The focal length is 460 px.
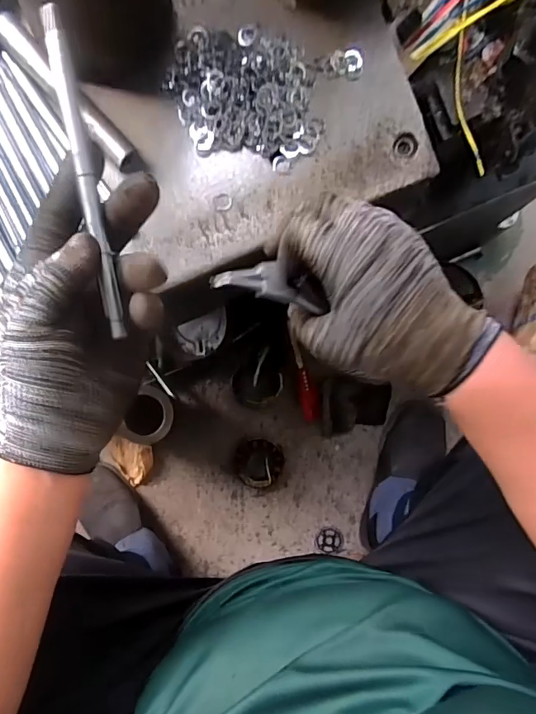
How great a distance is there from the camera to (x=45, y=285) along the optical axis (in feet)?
0.800

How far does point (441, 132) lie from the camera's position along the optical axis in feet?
1.816

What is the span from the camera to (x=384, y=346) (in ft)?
1.041

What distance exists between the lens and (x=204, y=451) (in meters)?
0.795

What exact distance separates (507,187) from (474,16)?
0.668 feet

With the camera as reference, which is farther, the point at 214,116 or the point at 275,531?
the point at 275,531

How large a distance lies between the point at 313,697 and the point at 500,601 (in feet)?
0.762

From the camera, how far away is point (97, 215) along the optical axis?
0.272 meters

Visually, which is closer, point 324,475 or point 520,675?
point 520,675

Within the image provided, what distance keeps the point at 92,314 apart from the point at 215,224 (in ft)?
0.562

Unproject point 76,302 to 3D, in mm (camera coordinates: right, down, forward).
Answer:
(-108, -26, 254)

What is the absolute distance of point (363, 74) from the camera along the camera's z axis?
443 mm

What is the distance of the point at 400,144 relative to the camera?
0.444 meters

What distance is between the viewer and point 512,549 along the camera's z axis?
0.414m

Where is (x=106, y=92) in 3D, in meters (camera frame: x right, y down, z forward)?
(-0.133, -0.199, 0.403)

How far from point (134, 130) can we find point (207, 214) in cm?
8.8

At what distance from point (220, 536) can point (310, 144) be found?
61.4 cm

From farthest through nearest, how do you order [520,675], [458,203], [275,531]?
[275,531]
[458,203]
[520,675]

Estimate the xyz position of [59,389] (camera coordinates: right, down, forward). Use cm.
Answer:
(-11.6, 2.0, 24.3)

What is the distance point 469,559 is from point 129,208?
1.381ft

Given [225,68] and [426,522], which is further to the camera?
[426,522]

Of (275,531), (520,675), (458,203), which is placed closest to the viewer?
(520,675)

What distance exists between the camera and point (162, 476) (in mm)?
780
